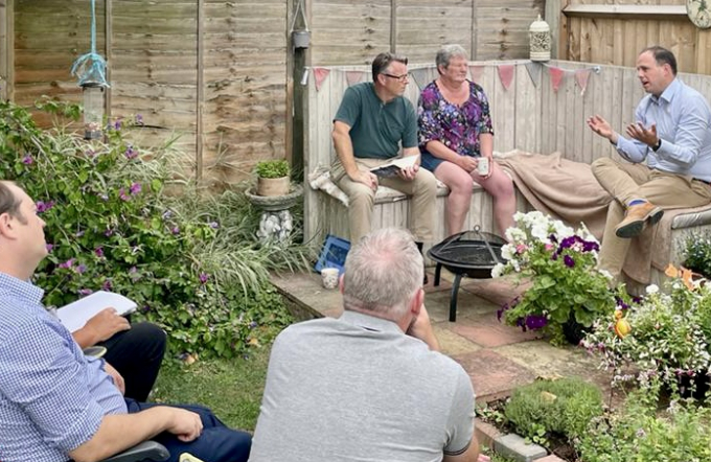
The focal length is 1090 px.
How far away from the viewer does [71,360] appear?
2.82 meters

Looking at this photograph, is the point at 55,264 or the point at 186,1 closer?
the point at 55,264

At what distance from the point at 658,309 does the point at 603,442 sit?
106cm

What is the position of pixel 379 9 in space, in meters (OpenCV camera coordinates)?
(0.17, -1.57, 7.69)

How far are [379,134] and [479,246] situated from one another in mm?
1069

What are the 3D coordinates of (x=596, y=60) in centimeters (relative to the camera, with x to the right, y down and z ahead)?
(178, -126, 803)

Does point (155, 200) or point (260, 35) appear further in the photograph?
point (260, 35)

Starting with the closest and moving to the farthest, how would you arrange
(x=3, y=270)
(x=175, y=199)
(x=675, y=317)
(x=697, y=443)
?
(x=3, y=270)
(x=697, y=443)
(x=675, y=317)
(x=175, y=199)

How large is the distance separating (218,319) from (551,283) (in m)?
1.70

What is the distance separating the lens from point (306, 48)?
740cm

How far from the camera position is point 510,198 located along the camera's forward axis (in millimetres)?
7035

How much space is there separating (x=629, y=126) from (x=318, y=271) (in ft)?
6.72

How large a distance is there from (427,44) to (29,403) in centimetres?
564

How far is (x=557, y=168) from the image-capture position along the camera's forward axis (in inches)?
290

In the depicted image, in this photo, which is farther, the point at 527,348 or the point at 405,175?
the point at 405,175

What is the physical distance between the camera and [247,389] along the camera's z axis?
5.08 metres

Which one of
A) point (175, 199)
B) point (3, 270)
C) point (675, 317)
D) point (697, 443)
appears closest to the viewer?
point (3, 270)

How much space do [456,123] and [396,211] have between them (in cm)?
74

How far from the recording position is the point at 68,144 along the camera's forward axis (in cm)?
606

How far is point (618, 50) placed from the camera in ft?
25.7

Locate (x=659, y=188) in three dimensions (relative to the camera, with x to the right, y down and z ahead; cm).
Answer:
(173, -24, 618)

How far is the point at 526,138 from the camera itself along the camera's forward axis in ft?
26.2

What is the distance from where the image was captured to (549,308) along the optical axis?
5337 millimetres
